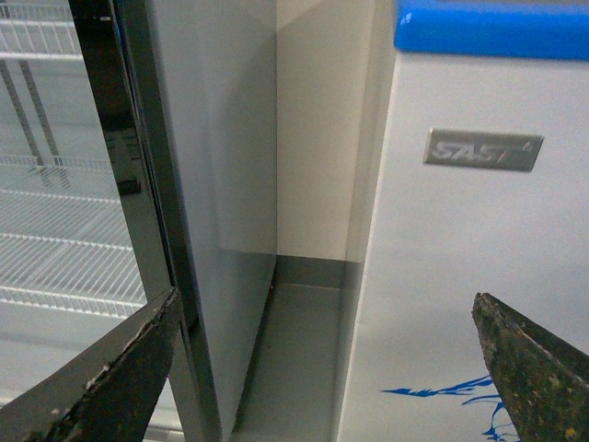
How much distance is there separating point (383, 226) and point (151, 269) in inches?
9.07

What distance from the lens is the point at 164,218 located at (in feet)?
1.119

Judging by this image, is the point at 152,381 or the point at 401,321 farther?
the point at 401,321

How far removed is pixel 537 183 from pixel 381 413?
1.028 feet

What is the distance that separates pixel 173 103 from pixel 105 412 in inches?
11.50

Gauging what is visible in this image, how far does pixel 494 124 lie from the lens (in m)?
0.235

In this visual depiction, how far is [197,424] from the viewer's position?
0.523 m

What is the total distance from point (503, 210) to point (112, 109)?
301mm

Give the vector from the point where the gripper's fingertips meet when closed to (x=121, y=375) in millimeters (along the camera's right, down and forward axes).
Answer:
(-43, 8, -31)

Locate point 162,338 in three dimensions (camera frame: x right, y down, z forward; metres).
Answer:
(-0.031, 0.027, 0.087)

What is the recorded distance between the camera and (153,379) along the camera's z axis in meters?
0.084

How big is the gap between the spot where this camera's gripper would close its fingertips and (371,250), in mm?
206

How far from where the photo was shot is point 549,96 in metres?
0.222

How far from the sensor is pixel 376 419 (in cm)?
43.7

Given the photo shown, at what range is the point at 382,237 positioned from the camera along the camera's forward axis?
293mm

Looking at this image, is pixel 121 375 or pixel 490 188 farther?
pixel 490 188

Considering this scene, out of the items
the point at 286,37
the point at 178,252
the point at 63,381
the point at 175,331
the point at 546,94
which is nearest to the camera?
the point at 63,381

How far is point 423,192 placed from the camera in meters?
0.268

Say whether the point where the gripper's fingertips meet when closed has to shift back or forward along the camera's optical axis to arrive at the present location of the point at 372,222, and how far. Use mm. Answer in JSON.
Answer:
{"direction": "forward", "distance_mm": 186}

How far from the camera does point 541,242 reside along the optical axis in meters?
0.276

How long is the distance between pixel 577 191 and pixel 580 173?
0.014 meters

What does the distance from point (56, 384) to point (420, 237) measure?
26.5 cm

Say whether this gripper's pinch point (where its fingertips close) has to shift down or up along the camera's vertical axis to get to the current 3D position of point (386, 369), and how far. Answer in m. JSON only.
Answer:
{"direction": "down", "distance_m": 0.128}

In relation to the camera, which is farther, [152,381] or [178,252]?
[178,252]

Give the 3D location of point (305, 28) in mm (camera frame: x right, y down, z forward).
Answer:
(20, -357, 658)

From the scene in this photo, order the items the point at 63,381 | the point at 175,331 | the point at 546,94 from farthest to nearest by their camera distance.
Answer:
the point at 546,94
the point at 175,331
the point at 63,381

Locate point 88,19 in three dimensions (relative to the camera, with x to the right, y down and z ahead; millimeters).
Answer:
(-138, -139, 244)
